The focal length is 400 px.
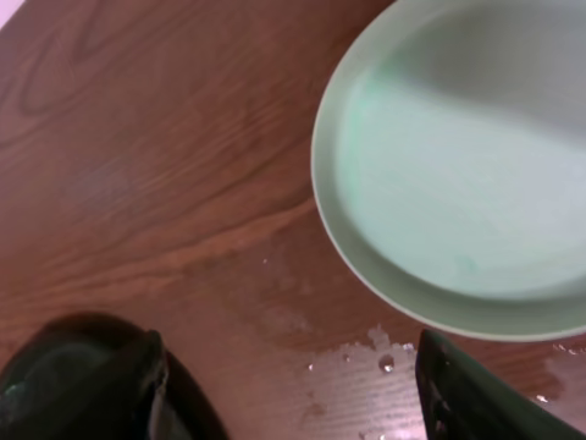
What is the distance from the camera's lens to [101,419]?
0.065 meters

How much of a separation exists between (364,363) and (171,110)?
245 millimetres

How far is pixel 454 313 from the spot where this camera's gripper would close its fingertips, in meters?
0.147

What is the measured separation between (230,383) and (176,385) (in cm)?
5.2

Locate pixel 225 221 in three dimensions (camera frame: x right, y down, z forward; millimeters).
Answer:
(-52, 1, 303)

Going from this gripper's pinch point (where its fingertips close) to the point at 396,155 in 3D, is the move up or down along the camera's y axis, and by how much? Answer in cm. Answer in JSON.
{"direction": "up", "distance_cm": 7.3}

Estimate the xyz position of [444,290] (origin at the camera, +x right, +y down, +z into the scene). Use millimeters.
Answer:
(85, 39, 223)

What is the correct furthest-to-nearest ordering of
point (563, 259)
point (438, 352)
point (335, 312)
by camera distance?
point (335, 312)
point (563, 259)
point (438, 352)

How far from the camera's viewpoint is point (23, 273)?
1.415 feet

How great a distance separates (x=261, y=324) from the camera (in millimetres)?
291

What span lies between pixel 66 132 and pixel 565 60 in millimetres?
411

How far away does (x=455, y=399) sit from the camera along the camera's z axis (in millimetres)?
74

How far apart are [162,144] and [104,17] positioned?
0.144 m

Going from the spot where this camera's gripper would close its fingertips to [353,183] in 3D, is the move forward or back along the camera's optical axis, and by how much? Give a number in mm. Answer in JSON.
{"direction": "forward", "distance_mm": 149}

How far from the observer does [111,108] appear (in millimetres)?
359

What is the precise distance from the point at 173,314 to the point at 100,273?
0.097 metres

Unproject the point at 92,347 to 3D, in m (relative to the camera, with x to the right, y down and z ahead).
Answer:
(-0.189, 0.120, 0.367)

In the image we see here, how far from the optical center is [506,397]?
6.4 cm

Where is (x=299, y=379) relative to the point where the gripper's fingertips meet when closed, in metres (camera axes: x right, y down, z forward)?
(0.007, 0.077, 0.182)

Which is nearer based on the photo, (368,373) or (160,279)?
(368,373)

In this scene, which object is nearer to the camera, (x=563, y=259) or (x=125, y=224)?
(x=563, y=259)

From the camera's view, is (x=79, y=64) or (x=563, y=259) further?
(x=79, y=64)

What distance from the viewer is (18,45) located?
425 millimetres

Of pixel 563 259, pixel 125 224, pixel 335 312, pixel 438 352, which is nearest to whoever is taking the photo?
pixel 438 352

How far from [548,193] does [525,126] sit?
37 mm

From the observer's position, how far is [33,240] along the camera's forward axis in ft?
1.382

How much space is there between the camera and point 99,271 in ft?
1.222
